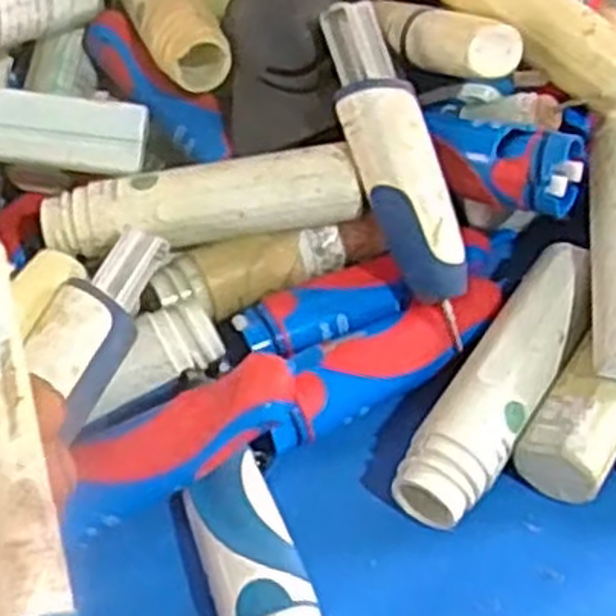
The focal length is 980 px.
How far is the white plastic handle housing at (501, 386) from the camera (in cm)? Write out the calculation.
Endpoints: (587, 249), (415, 519)
True span ≈ 13.2 cm
Span in pixels = √((587 - 415)² + (519 - 249)²) = 320 px
Distance from the camera = focal length × true span / span in pixels = 980 × 13.2 / 320 = 40.4 cm
